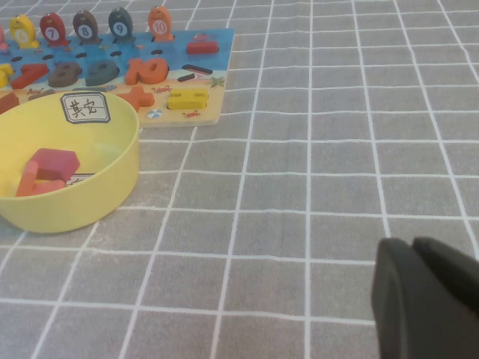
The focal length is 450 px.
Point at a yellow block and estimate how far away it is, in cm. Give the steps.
Pixel: (183, 99)
Endpoints: (168, 99), (207, 99)
Size in the image = 207 - 168 = 39 px
Physical size ≈ 3.5 cm
Distance from the camera = focal length × physical size / size in the image = 450 × 3.5 / 39 = 40.4 cm
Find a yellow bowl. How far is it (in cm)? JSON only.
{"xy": [105, 146], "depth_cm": 36.4}
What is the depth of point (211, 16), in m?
0.548
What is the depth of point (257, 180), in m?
0.328
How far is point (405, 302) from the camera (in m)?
0.084
